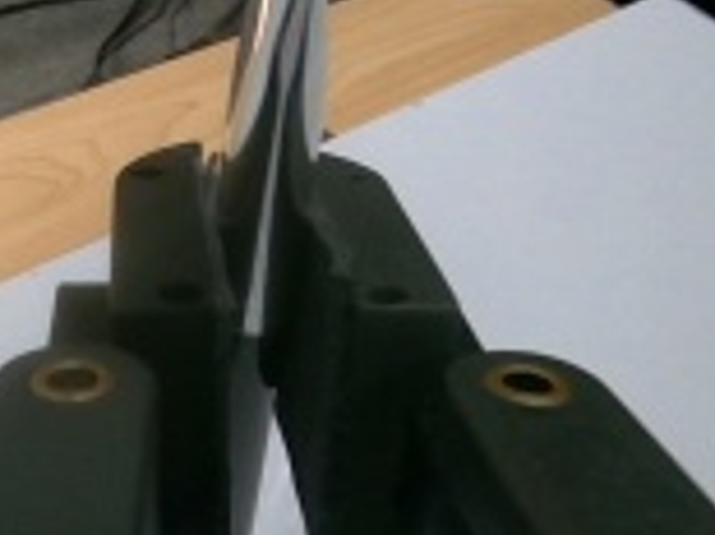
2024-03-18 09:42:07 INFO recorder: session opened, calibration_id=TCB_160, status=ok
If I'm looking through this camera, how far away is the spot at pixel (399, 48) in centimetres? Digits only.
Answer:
52.6
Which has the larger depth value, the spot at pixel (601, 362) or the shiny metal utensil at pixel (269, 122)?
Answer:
spot at pixel (601, 362)
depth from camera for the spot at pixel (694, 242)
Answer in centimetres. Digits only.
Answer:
43.8
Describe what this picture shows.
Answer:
A dark gripper's two jaws are around a shiny metal object, above a white sheet on a light wooden surface.
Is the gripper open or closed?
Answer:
Nearly closed, around something shiny
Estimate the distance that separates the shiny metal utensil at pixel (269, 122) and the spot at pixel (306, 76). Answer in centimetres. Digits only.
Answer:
0.6
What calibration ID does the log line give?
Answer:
The calibration ID is TCB_160.
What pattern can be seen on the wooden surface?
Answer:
It has faint, curving wood grain lines.
